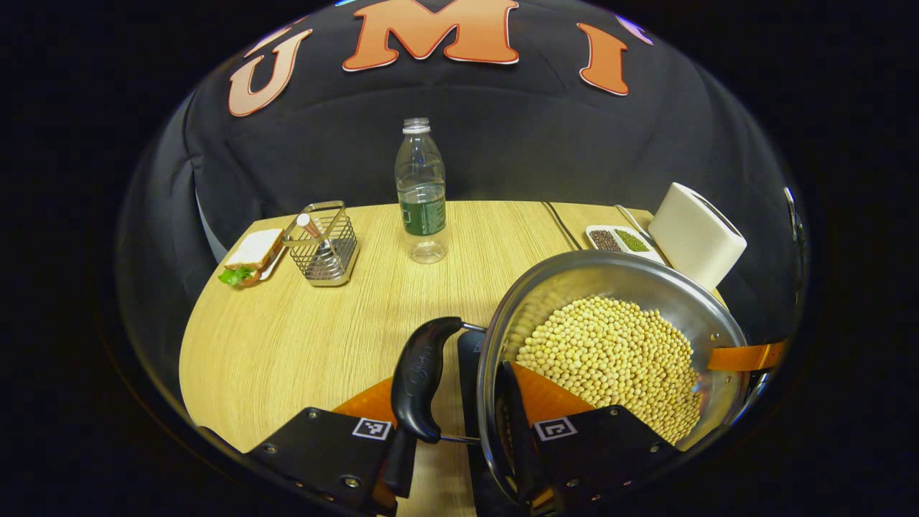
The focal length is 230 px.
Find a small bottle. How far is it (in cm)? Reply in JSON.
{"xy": [419, 164], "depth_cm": 25.7}
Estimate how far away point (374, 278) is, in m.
0.357
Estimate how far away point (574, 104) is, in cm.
35.8
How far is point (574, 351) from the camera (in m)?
0.163
